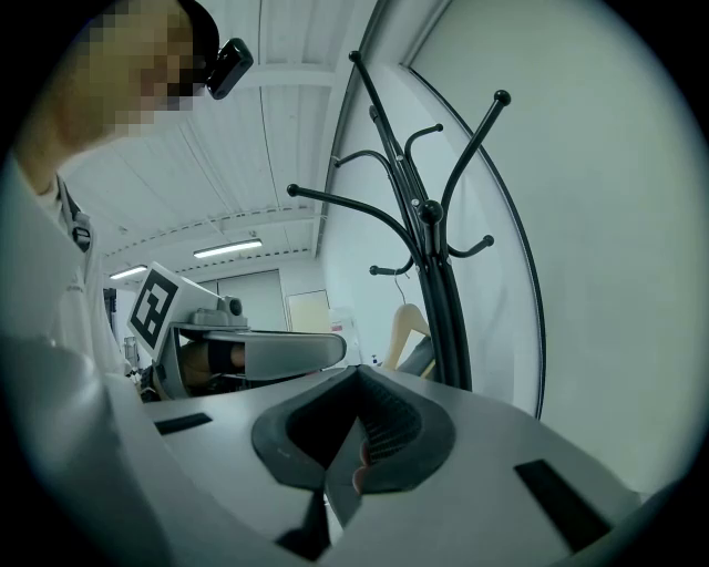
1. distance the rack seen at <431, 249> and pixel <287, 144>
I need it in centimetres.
approximately 188.5 centimetres
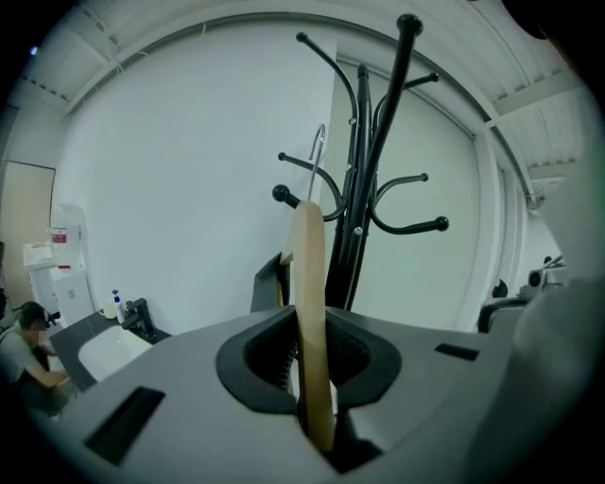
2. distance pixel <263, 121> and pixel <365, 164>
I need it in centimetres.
approximately 48.0 centimetres
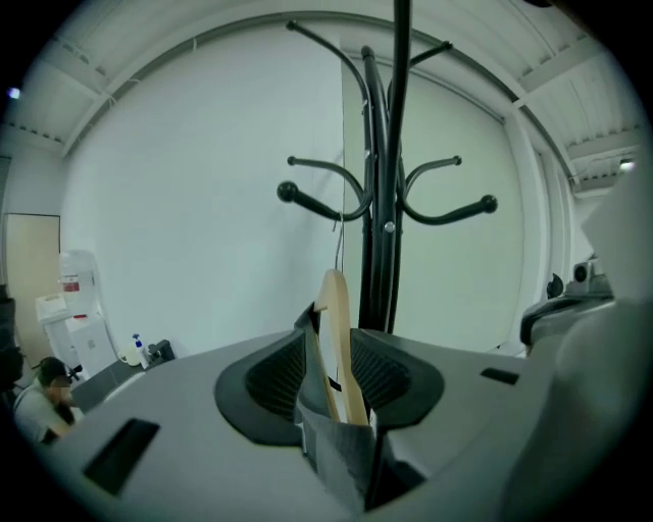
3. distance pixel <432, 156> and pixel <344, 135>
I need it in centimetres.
approximately 46.2 centimetres
